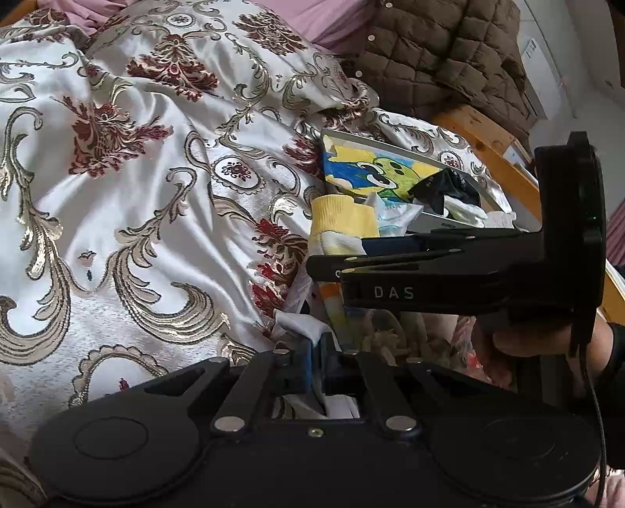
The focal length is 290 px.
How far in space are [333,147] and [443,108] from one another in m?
0.471

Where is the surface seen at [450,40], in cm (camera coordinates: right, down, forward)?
(39.5, -67.1, 59.2)

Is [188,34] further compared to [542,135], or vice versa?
[542,135]

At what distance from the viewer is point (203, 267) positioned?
196 mm

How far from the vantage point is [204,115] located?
376 millimetres

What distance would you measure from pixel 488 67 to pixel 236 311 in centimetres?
87.1

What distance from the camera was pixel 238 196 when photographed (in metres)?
0.300

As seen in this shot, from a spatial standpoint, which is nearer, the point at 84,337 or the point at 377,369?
the point at 377,369

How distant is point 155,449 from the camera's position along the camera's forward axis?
45 millimetres

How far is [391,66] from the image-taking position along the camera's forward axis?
69.3 cm

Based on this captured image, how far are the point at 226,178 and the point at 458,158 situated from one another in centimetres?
55.2

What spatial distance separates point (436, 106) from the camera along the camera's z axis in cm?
71.1

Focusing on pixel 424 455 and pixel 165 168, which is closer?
pixel 424 455

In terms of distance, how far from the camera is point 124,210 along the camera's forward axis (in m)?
0.187

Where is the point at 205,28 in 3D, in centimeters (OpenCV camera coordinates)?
(-20.3, -44.3, 37.2)

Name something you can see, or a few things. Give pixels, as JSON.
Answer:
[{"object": "white cloth", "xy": [299, 326]}]

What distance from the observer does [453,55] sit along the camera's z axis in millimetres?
597

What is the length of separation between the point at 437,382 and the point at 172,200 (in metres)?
0.228
